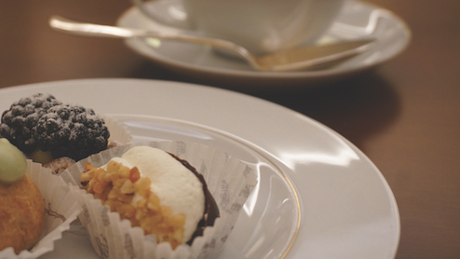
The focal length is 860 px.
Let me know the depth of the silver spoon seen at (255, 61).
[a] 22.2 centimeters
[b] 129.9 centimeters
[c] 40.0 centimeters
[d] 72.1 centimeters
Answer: [c] 40.0 centimeters
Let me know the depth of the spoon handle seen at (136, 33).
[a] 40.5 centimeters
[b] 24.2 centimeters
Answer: [a] 40.5 centimeters
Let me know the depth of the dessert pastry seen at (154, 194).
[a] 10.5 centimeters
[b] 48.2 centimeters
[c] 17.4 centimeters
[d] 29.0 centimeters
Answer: [d] 29.0 centimeters
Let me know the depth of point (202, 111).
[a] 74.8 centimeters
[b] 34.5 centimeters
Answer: [b] 34.5 centimeters
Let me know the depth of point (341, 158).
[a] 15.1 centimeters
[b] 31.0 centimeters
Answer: [b] 31.0 centimeters
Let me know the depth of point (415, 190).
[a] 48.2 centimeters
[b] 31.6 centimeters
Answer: [b] 31.6 centimeters
